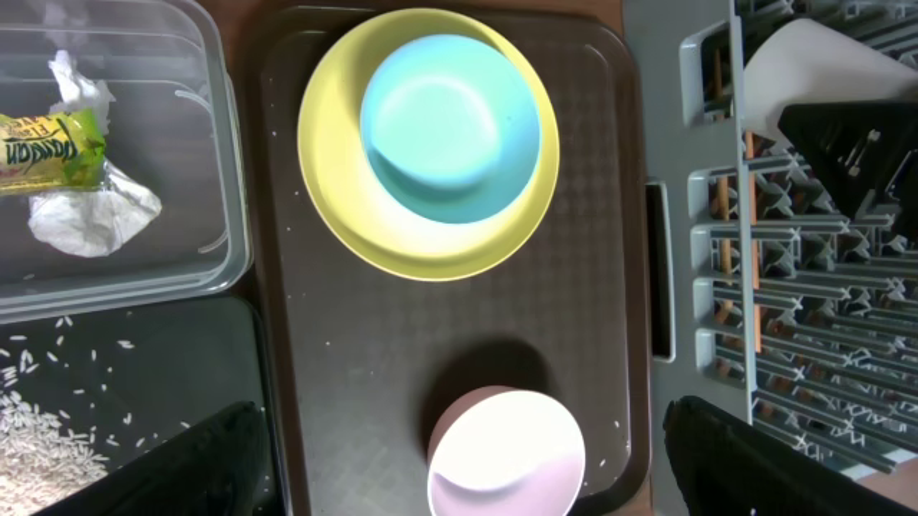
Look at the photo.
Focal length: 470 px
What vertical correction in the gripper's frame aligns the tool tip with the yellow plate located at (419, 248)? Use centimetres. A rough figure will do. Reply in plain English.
The up/down offset of the yellow plate located at (419, 248) from the tool axis, in the gripper's own frame, is 7cm down.
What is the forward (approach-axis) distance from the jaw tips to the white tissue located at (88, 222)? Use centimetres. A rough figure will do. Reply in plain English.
About 16cm along the axis.
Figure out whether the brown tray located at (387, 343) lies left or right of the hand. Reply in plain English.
From what I can see, left.
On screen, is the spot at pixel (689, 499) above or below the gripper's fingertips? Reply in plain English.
In the photo, the spot at pixel (689, 499) is below the gripper's fingertips.
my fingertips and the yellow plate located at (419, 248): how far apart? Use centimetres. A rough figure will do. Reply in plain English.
The yellow plate located at (419, 248) is 25cm away.
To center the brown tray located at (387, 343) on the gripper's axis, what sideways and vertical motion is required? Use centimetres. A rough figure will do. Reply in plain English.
To line the gripper up with the brown tray located at (387, 343) in its own frame, it should move 5cm to the left and 13cm down.
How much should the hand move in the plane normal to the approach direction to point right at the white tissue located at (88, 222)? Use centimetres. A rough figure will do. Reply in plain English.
Aligning the claw with the white tissue located at (88, 222) in gripper coordinates takes 20cm to the left and 2cm down.
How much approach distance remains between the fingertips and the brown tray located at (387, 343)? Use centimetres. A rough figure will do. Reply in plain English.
Close to 21cm.
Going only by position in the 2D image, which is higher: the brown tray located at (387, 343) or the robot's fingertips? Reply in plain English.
In the 2D image, the brown tray located at (387, 343) appears higher than the robot's fingertips.
